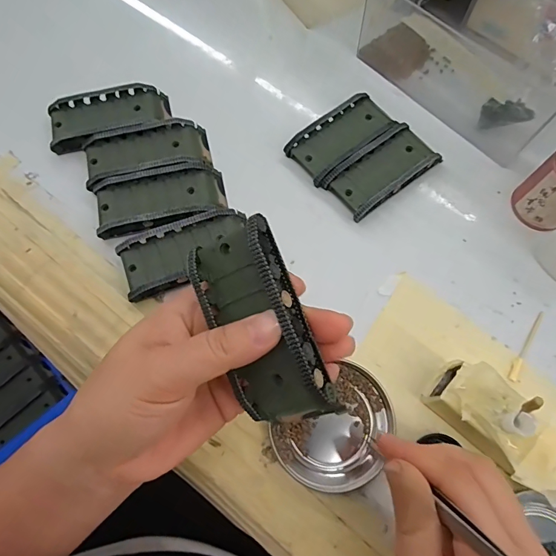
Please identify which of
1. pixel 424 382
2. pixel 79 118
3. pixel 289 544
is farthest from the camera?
pixel 79 118

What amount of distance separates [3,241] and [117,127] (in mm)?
123

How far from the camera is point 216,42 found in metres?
0.37

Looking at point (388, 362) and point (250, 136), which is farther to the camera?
point (250, 136)

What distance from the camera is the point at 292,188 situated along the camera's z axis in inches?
12.85

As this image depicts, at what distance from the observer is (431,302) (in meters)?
0.30

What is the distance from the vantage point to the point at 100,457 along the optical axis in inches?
7.18

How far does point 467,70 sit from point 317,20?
5.93 inches

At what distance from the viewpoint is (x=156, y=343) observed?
0.607 ft

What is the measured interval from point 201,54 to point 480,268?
302mm

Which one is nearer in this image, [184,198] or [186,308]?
[186,308]

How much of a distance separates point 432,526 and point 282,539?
101 mm

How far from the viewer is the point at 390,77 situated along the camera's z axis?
370mm

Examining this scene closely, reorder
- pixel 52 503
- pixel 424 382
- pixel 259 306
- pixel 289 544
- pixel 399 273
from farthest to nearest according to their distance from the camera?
pixel 399 273
pixel 424 382
pixel 289 544
pixel 52 503
pixel 259 306

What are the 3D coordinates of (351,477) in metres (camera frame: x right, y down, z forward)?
(0.046, 0.125, 0.252)

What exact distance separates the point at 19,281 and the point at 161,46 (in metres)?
0.25

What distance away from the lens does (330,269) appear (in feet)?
1.00

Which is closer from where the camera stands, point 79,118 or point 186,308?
point 186,308

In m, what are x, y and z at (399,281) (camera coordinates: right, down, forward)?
(0.091, 0.002, 0.301)

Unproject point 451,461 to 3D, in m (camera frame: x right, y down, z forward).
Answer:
(0.084, 0.089, 0.195)

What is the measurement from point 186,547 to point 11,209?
32.5 cm

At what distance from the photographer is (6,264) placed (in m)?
0.29

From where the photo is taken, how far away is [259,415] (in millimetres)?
196
